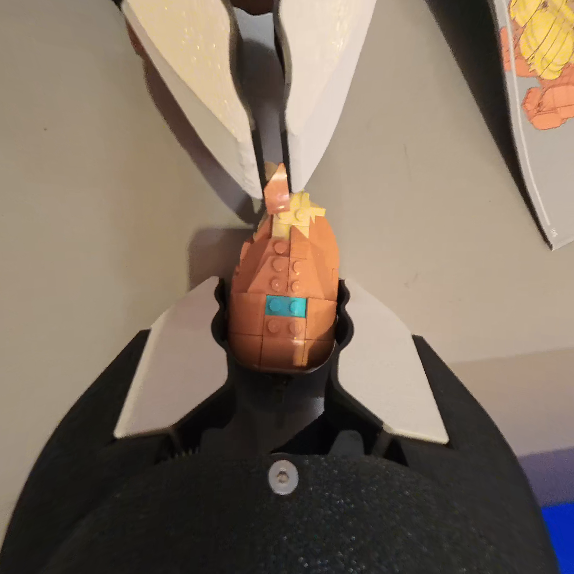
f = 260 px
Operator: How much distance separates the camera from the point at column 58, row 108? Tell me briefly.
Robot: Roughly 6 in from the viewpoint.
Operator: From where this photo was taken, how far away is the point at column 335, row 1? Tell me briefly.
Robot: Roughly 3 in from the viewpoint.
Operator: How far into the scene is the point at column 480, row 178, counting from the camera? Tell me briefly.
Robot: 6 in from the camera.
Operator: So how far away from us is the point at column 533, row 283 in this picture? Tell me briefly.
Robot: Approximately 6 in.
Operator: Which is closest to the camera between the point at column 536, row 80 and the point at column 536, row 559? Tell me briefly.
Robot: Pretty sure it's the point at column 536, row 559.
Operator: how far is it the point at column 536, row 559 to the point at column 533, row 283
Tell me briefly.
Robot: About 7 in apart.
